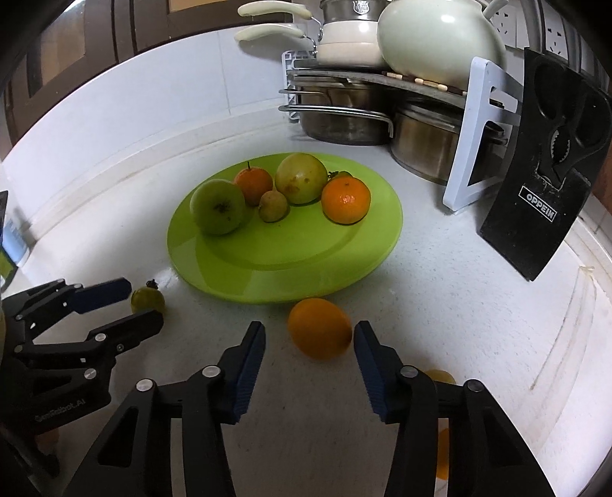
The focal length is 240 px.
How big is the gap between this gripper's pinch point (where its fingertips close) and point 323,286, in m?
0.030

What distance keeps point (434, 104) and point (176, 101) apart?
446 mm

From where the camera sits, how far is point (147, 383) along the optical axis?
6.2cm

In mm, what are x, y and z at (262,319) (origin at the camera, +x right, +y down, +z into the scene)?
(-31, 38, 154)

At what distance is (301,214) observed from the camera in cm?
21.9

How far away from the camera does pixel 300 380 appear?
12.6 centimetres

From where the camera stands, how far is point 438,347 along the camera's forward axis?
132 mm

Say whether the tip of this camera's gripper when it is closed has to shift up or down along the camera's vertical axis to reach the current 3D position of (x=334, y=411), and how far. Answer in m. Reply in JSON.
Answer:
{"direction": "down", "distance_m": 0.046}

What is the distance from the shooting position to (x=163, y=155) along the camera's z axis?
37.7 cm

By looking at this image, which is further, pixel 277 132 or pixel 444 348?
pixel 277 132

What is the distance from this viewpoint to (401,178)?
10.84 inches

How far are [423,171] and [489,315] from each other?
205mm

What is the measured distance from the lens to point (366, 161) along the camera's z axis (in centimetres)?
30.7

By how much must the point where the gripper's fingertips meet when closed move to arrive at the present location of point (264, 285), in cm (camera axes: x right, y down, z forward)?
(-3.1, -2.2, 2.6)

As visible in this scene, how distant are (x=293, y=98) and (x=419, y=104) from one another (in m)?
0.281

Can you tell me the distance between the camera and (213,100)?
0.363 metres

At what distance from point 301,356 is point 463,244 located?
7.03 inches

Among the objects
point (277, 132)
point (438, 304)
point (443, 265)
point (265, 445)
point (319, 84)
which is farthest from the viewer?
point (277, 132)

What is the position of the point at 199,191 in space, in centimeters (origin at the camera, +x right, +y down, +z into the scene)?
(-9.3, -6.1, 17.9)

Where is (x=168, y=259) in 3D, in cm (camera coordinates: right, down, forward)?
(-13.5, -0.4, 19.7)

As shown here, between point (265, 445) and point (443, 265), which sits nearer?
point (265, 445)

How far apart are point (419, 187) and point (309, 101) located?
0.218 meters

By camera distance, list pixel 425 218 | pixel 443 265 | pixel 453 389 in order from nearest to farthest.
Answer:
pixel 453 389 → pixel 443 265 → pixel 425 218

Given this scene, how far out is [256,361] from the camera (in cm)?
9.7

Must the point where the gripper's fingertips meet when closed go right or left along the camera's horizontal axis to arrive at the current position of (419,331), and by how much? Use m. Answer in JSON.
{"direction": "right", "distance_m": 0.072}

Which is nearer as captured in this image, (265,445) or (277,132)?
(265,445)

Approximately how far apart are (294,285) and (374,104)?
30.6cm
